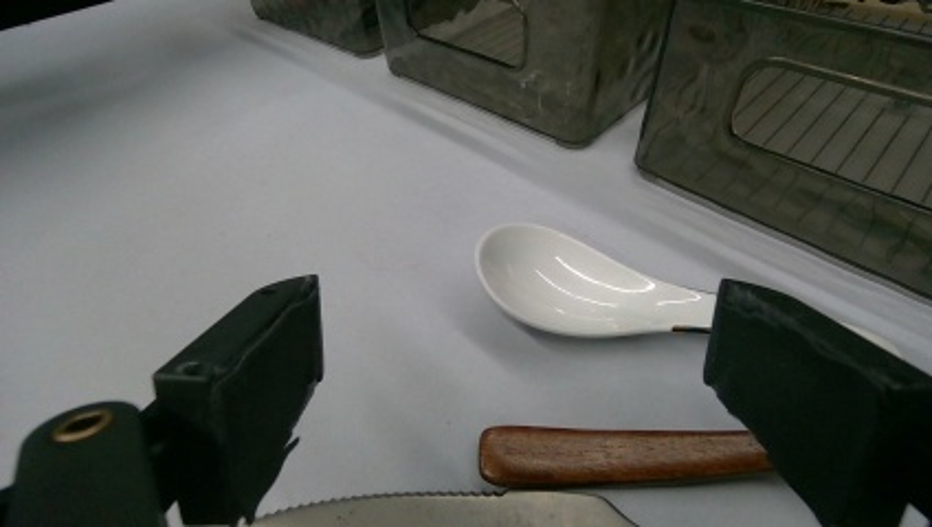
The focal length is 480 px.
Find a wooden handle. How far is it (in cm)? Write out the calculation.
Position in the image: (533, 455)
Edges: (625, 431), (625, 481)
Size in the image = 481 - 431 = 50 px
Actual size: about 1.3 cm
Depth = focal length * actual size / size in the image = 480 * 1.3 / 50 = 12.5 cm
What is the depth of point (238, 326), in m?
0.07
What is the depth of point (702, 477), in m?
0.13
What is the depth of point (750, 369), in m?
0.08
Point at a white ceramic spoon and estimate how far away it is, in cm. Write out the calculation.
Position in the image: (555, 282)
Edges: (477, 251), (673, 330)
Size in the image = sqrt((673 - 477)^2 + (330 - 251)^2) = 211 px
Actual size: about 6.8 cm
Depth = focal length * actual size / size in the image = 480 * 6.8 / 211 = 15.5 cm
